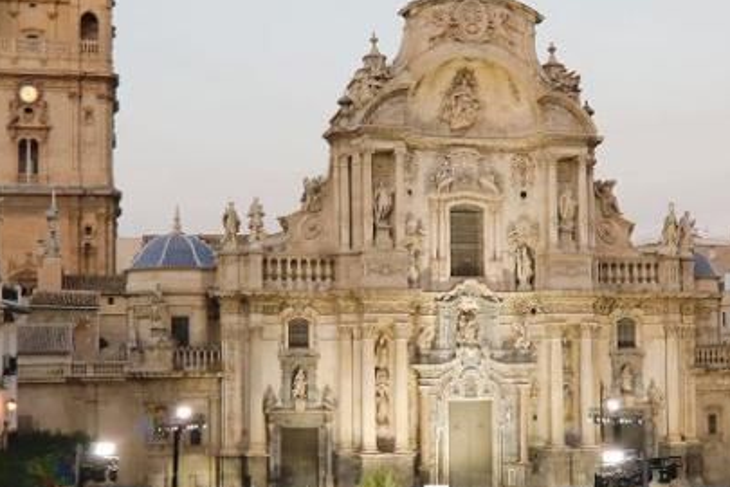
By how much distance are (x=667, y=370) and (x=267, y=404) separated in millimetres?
17856

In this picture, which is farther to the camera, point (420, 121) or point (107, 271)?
point (107, 271)

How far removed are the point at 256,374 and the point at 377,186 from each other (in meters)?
9.56

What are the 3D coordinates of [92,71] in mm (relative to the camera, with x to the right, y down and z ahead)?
(-14506, -9127, 68188)

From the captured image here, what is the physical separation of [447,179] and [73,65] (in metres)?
24.2

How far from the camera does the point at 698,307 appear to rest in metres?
57.3

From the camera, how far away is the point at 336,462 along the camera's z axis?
52.8m

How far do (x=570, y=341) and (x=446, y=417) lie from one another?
21.4 ft

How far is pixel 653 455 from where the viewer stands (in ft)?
179

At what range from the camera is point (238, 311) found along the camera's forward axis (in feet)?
175

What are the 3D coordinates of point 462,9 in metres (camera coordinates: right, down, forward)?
(4.13, -9.88, 54.40)

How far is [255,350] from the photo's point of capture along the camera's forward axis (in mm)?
53330

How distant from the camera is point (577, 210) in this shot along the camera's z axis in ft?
183

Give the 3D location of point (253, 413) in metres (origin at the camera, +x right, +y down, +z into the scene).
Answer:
(-4.71, 7.19, 53.10)

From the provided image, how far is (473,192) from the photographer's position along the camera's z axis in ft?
180

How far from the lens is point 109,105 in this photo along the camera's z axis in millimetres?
68847

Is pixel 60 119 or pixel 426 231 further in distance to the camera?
pixel 60 119

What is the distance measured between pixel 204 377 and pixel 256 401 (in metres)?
2.42

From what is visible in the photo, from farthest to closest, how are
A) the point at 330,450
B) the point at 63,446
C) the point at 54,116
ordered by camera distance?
the point at 54,116 → the point at 330,450 → the point at 63,446

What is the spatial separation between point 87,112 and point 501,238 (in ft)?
83.3

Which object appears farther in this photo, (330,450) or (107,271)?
(107,271)

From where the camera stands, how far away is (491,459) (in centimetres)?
5370

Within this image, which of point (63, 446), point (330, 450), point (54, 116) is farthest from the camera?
point (54, 116)
